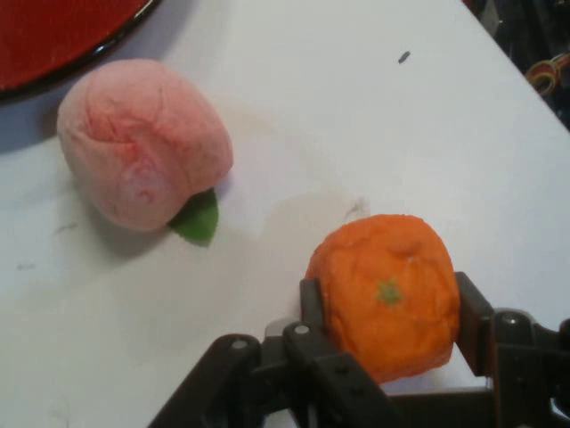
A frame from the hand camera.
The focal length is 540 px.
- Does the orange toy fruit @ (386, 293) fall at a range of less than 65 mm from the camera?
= no
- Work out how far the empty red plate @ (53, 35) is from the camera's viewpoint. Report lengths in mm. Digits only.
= 295
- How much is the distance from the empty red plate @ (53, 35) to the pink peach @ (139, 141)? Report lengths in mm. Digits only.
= 130
